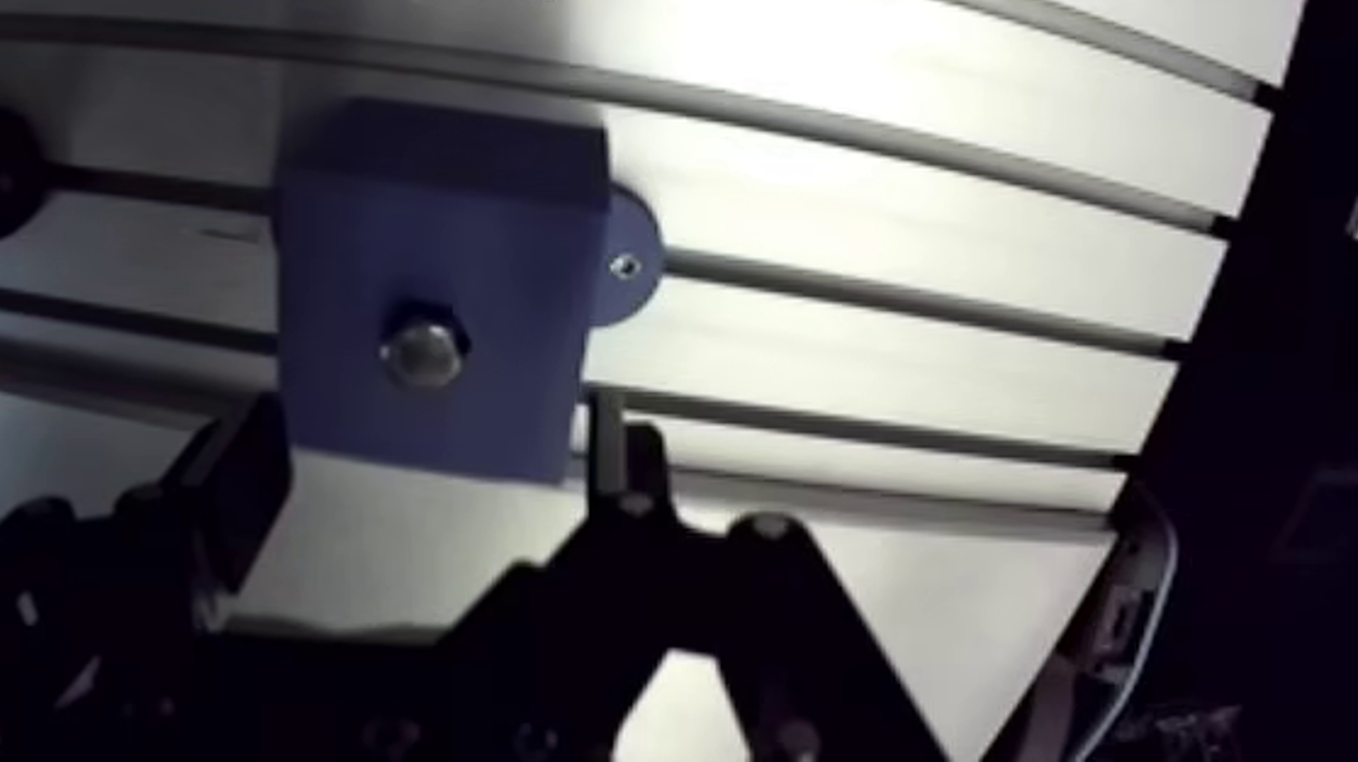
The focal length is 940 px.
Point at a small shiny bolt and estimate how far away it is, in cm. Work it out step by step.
Position in the image: (424, 356)
Endpoints: (404, 325), (445, 386)
Size in the image = sqrt((445 - 404)**2 + (386 - 325)**2) = 73 px
True size ~ 1.7 cm
Distance = focal length * true size / size in the image = 940 * 1.7 / 73 = 21.9 cm
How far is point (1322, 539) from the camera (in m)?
1.607
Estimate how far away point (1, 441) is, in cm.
30.3
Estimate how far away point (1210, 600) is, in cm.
165.4
